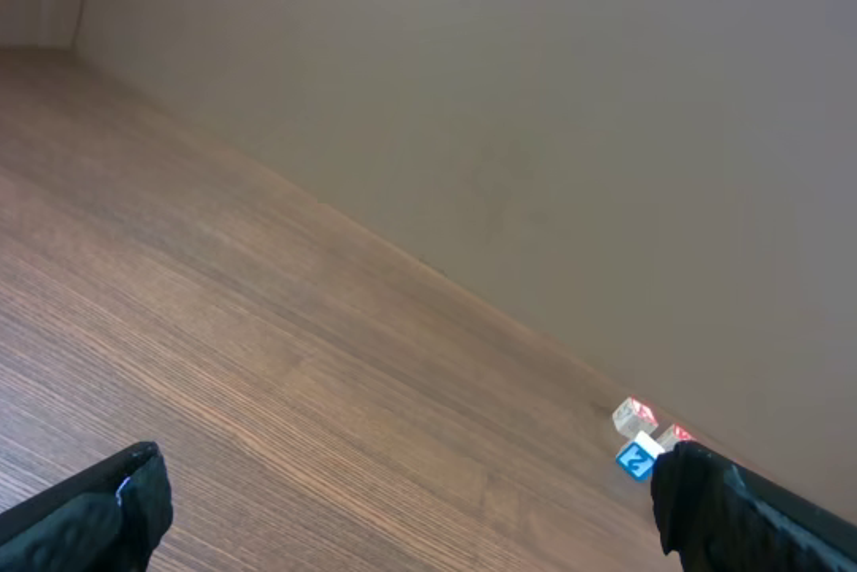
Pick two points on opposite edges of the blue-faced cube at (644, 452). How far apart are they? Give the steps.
Real size ≈ 4.1 cm
Endpoints: (627, 472), (655, 440)
Apparent size = √((655 − 627)² + (472 − 440)²) = 43 px
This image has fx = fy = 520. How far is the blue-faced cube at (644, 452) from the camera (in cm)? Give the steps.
Distance from the camera = focal length × real size / apparent size = 520 × 4.1 / 43 = 49.6 cm
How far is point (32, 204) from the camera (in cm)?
37.6
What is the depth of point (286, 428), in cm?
32.7
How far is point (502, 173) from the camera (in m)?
0.58
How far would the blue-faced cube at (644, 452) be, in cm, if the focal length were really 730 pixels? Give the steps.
Distance from the camera = focal length × real size / apparent size = 730 × 4.1 / 43 = 69.6 cm
